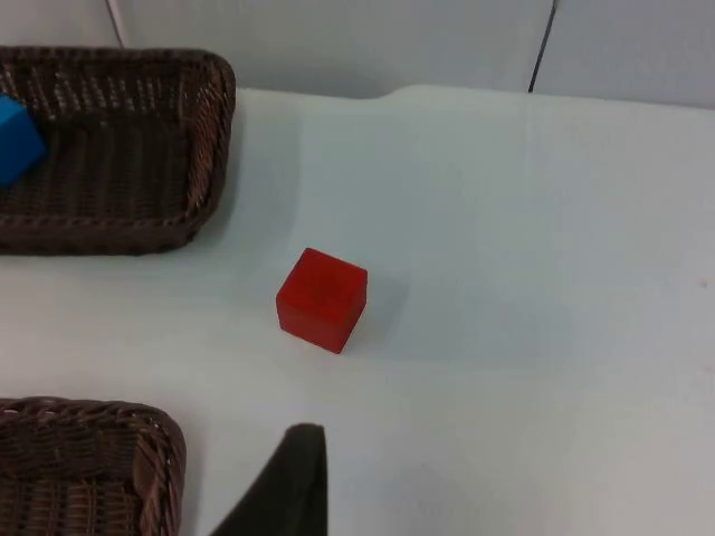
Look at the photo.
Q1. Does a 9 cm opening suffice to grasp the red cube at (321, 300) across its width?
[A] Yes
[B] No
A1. [A]

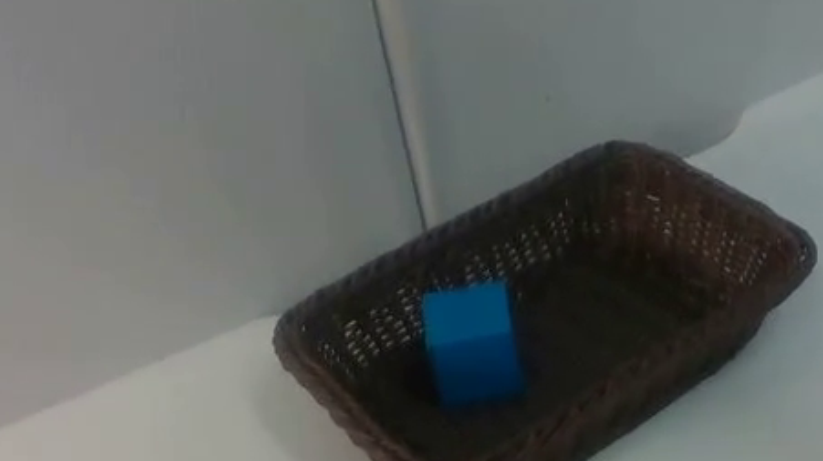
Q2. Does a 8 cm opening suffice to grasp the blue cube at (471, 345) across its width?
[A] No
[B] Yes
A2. [B]

